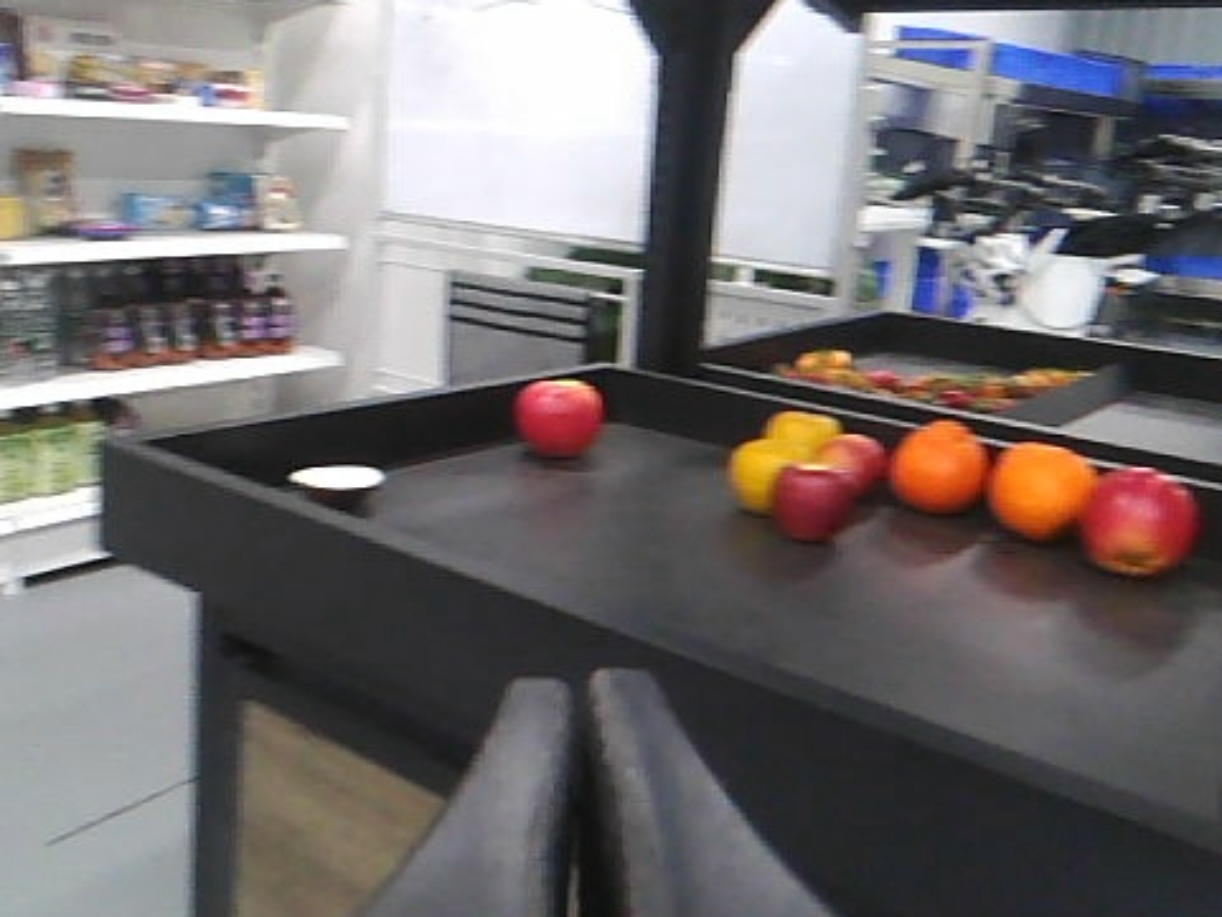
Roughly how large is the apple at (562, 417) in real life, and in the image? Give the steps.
True span ~ 9.7 cm
Endpoints: (517, 417), (603, 417)
Apparent span = 603 - 517 = 86 px
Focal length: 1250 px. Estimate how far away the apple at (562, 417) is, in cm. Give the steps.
Depth = focal length * true span / apparent span = 1250 * 9.7 / 86 = 141.0 cm
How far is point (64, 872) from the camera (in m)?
1.765
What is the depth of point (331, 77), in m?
3.366
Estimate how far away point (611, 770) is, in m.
0.098
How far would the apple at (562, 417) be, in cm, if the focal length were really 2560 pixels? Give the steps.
Depth = focal length * true span / apparent span = 2560 * 9.7 / 86 = 288.7 cm
